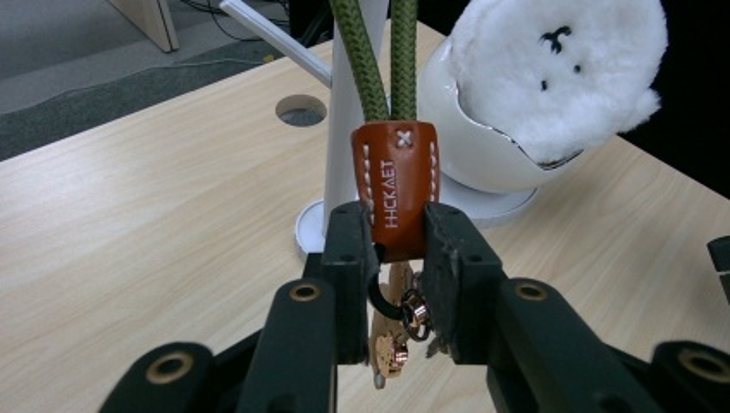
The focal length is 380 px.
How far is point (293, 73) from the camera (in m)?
0.393
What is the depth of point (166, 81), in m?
1.363
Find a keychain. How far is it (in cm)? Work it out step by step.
Location: (393, 183)
Edge pixels: (359, 194), (440, 185)
Span in pixels = √((440 - 359)² + (194 - 185)²) = 81 px
Real span ≈ 2.2 cm
Distance = focal length · real span / span in pixels = 380 · 2.2 / 81 = 10.3 cm
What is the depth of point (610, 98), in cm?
24.9
